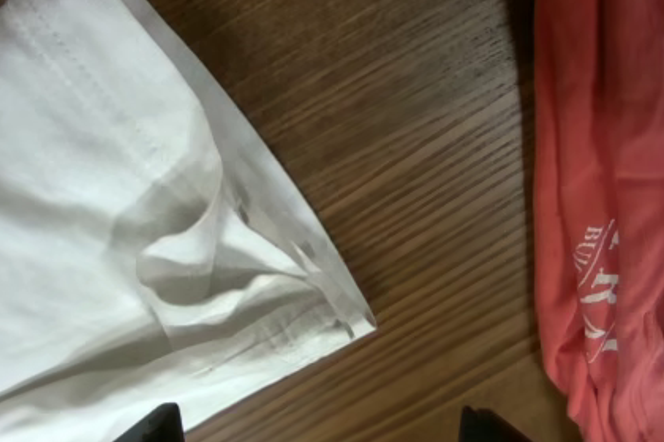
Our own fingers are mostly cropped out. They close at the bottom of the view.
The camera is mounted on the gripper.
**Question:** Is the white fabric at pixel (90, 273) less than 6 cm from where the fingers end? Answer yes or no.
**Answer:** no

